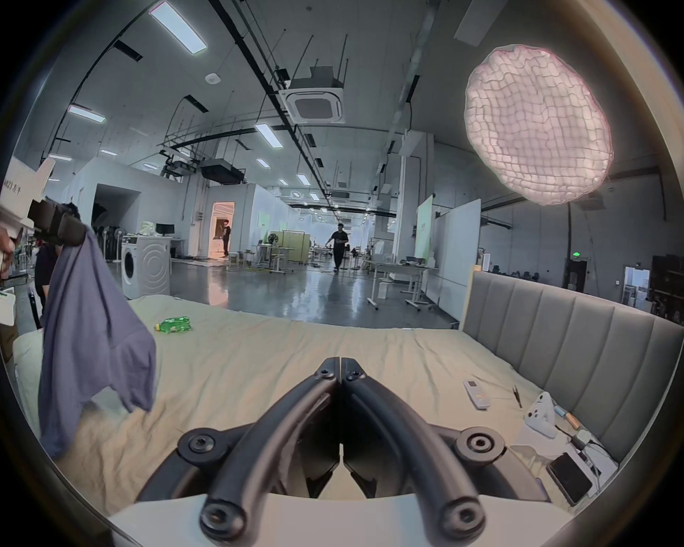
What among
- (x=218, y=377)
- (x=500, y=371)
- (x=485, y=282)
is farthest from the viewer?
(x=485, y=282)

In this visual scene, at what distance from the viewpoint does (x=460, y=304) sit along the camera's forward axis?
255.5 cm

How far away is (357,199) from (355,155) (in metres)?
1.78

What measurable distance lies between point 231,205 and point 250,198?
2.825ft

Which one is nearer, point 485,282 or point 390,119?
point 485,282

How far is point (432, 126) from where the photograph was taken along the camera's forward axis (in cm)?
454.2

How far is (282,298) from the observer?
10.694 ft

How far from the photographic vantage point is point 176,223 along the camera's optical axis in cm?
565.7

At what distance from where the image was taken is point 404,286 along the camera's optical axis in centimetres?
535.1

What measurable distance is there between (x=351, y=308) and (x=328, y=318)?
1.974 ft

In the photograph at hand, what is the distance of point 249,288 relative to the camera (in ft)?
11.66

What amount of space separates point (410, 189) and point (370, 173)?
2.68 m

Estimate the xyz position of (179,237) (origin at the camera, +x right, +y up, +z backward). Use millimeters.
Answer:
(-5869, 1290, -5725)

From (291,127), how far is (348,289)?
3.98 metres

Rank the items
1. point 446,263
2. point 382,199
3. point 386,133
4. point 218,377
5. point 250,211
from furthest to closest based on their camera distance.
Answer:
point 382,199 → point 250,211 → point 386,133 → point 446,263 → point 218,377

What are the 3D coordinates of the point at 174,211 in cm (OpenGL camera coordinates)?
(-619.0, 227.3, -555.1)

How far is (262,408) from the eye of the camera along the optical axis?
38.4 cm

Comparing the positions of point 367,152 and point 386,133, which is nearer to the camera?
point 386,133

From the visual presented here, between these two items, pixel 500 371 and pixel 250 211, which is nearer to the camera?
pixel 500 371

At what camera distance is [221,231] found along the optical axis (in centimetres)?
668.6

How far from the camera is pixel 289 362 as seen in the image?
0.62 meters

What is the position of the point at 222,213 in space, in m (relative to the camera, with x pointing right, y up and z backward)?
(-4.534, 2.260, -6.626)

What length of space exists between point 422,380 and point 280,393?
43.4cm
